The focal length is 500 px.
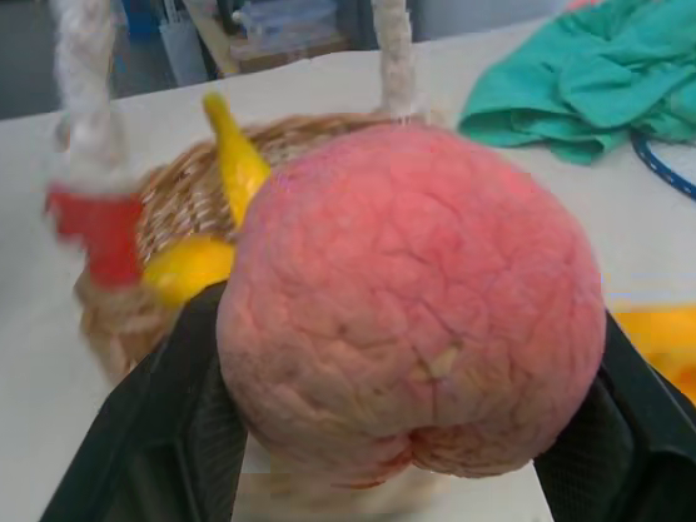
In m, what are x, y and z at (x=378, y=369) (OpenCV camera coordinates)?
(0.003, 0.012, 0.056)

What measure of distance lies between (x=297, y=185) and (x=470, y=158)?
0.076 ft

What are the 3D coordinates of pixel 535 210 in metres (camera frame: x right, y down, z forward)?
(0.024, -0.006, 0.063)

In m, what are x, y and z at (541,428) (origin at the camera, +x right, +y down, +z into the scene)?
(0.024, 0.021, 0.062)

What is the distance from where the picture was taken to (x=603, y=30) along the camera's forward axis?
56.2 cm

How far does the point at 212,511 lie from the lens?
0.063m

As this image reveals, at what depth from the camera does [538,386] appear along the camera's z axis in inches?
2.31

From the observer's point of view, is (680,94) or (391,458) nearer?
(391,458)

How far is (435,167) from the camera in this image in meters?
0.062

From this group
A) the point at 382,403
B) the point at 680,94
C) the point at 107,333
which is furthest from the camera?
the point at 680,94

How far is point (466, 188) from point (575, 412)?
1.28 inches

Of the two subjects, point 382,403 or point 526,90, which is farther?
point 526,90

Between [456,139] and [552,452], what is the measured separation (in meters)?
0.049

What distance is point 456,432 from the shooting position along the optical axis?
0.064 meters

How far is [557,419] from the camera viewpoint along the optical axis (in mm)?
62

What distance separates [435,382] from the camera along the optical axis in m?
0.057

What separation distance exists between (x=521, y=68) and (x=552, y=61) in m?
0.037

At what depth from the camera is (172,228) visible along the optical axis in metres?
0.275

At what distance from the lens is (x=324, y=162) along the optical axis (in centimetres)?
6.6

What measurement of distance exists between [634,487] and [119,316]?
0.486 feet

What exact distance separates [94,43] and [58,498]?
0.109 meters

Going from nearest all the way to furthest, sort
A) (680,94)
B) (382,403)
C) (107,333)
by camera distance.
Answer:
(382,403), (107,333), (680,94)

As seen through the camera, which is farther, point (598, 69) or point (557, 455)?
point (598, 69)
